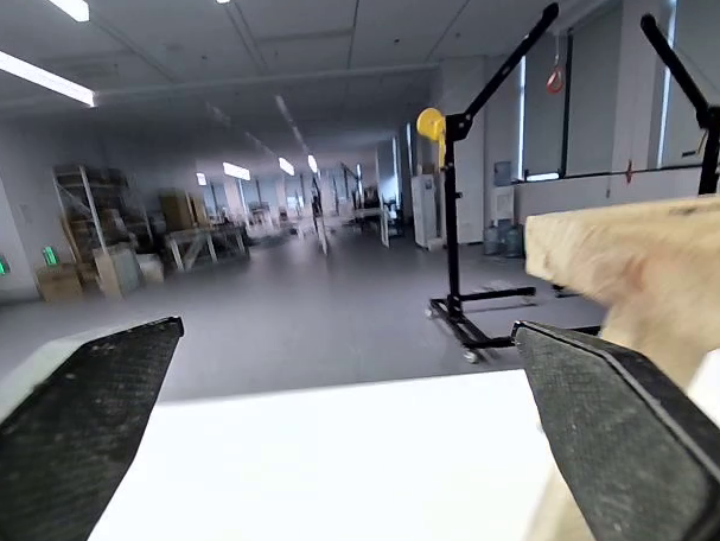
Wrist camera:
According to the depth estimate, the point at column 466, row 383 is 46.0 cm from the camera.
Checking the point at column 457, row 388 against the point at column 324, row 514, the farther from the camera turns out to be the point at column 457, row 388.
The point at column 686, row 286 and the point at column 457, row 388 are 38.5 cm apart.
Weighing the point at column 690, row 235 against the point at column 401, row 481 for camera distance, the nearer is the point at column 690, row 235.
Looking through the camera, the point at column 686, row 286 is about 9.9 cm away.
